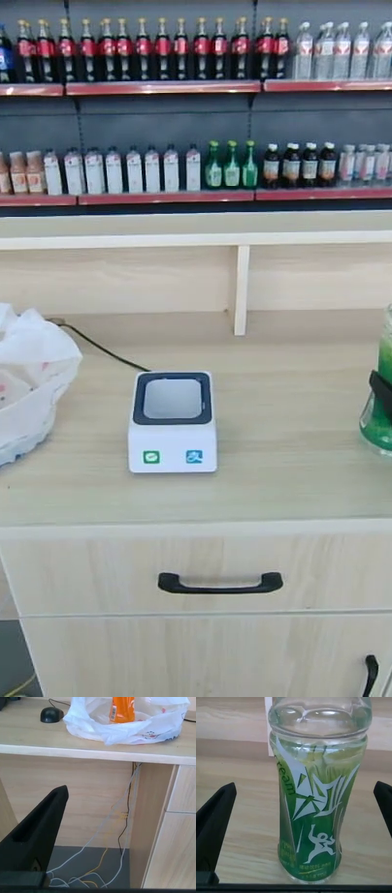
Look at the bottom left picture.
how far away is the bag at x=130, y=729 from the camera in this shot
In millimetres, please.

331 millimetres.

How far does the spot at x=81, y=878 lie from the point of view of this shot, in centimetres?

113 centimetres.

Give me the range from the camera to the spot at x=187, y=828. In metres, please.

0.48 metres.

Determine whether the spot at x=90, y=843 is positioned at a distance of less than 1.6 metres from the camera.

Yes.

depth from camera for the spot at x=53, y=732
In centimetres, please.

46 centimetres.

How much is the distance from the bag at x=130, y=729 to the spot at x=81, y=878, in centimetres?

104 centimetres.

